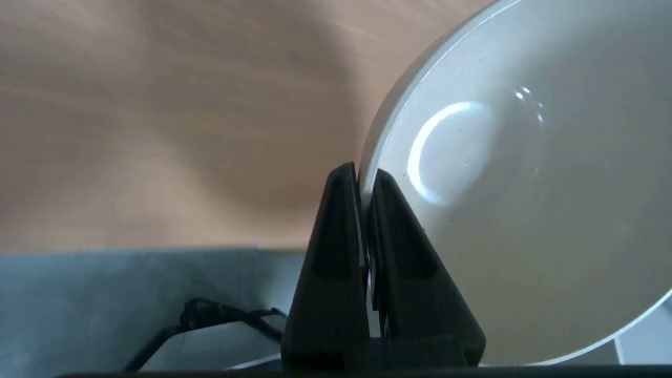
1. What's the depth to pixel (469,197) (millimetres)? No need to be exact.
163
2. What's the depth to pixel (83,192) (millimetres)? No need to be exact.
128
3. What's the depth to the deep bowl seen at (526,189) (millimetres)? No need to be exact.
162
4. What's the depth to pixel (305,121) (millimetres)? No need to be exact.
196
